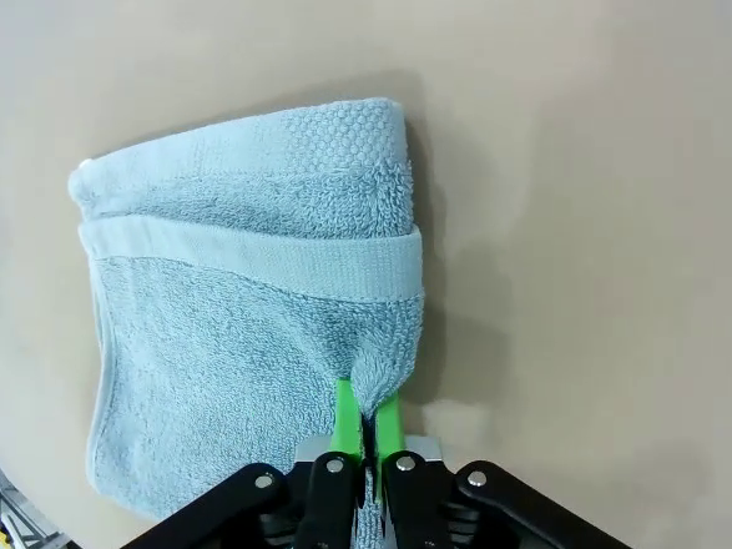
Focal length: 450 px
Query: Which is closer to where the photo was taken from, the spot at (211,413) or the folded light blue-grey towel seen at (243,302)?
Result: The folded light blue-grey towel seen at (243,302)
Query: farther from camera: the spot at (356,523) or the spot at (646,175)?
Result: The spot at (646,175)
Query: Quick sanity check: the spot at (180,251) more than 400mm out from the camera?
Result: No
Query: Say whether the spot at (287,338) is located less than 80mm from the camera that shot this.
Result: No
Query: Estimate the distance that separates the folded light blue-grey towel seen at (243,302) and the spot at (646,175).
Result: Approx. 135mm
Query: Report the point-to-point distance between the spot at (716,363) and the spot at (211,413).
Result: Approx. 191mm
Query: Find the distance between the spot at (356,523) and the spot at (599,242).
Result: Approx. 102mm
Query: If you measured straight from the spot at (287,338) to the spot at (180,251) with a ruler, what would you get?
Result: Approx. 54mm
